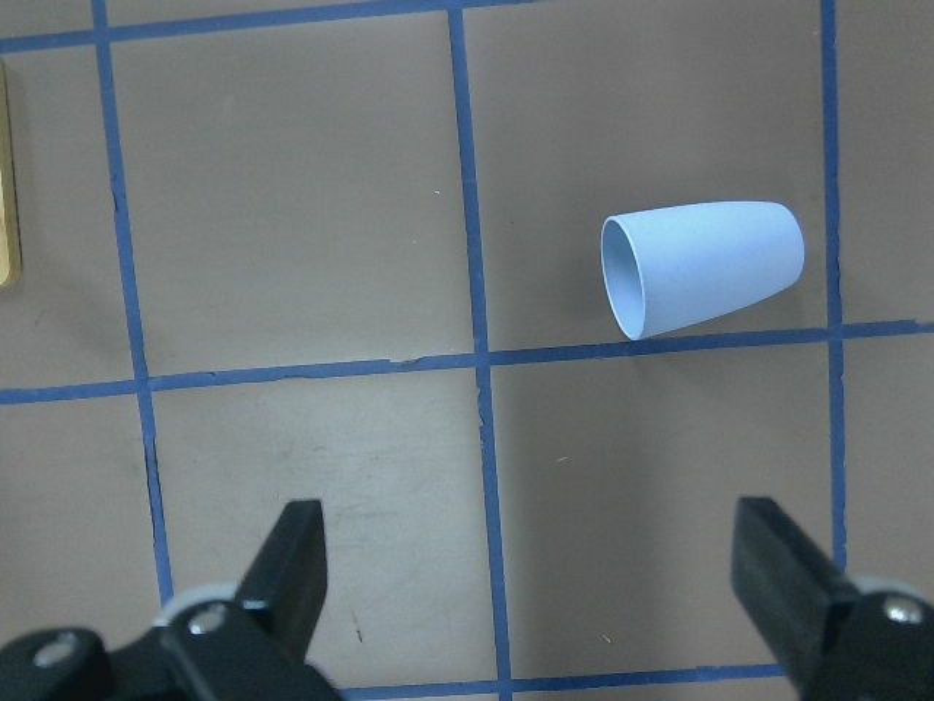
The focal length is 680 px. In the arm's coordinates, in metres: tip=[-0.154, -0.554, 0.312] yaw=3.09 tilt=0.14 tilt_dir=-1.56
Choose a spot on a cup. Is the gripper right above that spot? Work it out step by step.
Cup: pixel (689, 263)
Going straight down, the gripper lands at: (510, 373)
Gap right in the image ≈ 0.102 m
Gap up in the image ≈ 0.069 m
Image right, in the arm's axes = (cos(yaw), sin(yaw)) = (cos(3.09), sin(3.09)) = (-0.999, 0.052)
Image up, in the arm's axes = (-sin(yaw), cos(yaw)) = (-0.052, -0.999)
Move = gap right · image right + gap up · image up = 0.102 · (-0.999, 0.052) + 0.069 · (-0.052, -0.999) = (-0.105, -0.064) m
New position = tip + move = (-0.154, -0.554) + (-0.105, -0.064) = (-0.259, -0.618) m
Length of the move = √((-0.105)² + (-0.064)²) = 0.123 m
Lined up (within 0.02 m)? 0.123 ≥ 0.02, so no
